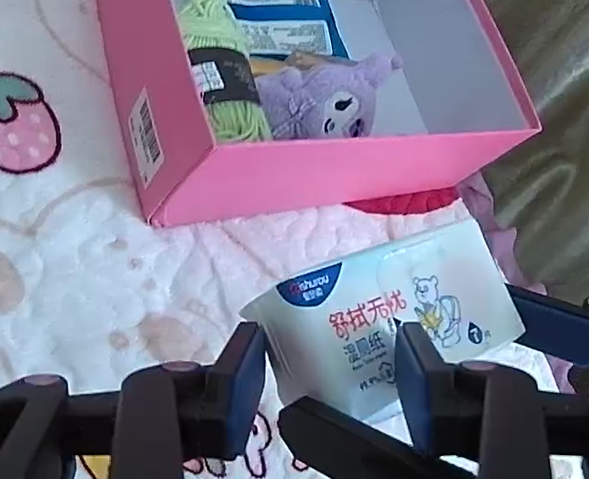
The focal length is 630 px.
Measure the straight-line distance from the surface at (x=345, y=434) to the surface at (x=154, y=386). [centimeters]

5.8 centimeters

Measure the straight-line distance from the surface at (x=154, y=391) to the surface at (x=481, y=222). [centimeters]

49.3 centimeters

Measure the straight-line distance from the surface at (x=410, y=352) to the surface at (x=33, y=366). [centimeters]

25.2 centimeters

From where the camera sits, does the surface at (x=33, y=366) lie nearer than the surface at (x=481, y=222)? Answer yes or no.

yes

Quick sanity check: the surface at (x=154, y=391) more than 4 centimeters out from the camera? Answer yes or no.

yes

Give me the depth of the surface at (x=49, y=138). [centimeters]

36.8 centimeters

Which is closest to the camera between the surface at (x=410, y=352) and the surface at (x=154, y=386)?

the surface at (x=154, y=386)

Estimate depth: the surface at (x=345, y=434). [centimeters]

13.9 centimeters

